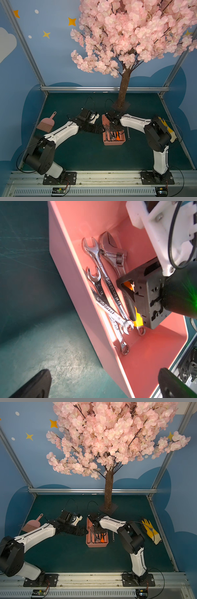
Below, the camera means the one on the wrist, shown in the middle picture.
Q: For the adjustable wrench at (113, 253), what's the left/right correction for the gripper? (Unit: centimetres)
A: right 1.3
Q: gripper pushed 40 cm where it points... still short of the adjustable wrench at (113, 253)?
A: No.
